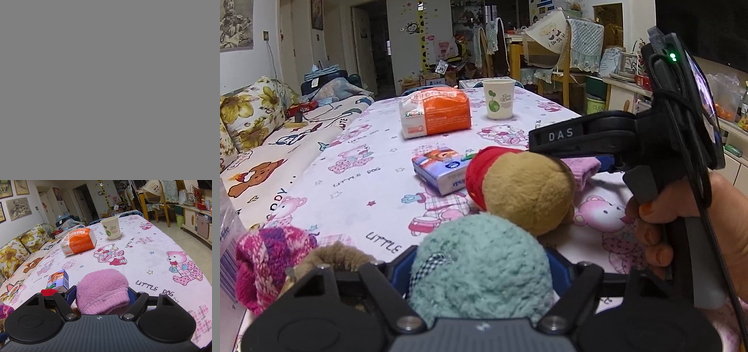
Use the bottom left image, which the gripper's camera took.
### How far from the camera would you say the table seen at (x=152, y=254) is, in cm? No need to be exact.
approx. 20 cm

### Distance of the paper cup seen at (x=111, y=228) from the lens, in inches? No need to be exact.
approx. 13 in

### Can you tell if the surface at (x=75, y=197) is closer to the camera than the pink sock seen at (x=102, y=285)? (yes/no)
no

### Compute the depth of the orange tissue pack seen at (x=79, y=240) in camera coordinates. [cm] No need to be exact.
approx. 31 cm

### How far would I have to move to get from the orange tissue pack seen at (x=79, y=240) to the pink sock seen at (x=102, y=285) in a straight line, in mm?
approx. 240 mm

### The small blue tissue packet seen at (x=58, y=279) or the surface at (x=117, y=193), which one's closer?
the small blue tissue packet seen at (x=58, y=279)

